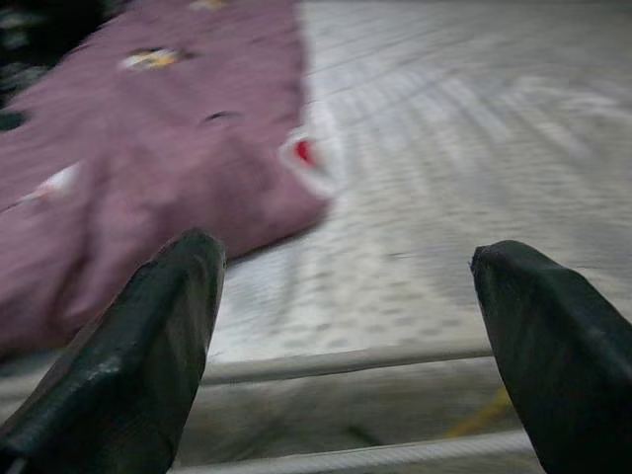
Which has more distance from the camera: the spot at (423, 152) or the spot at (367, 413)? -> spot at (423, 152)
Which has the lower depth value, the spot at (614, 289) or the spot at (248, 343)? -> spot at (248, 343)
Need depth of the spot at (494, 79) from the camera. [cm] -> 70.9
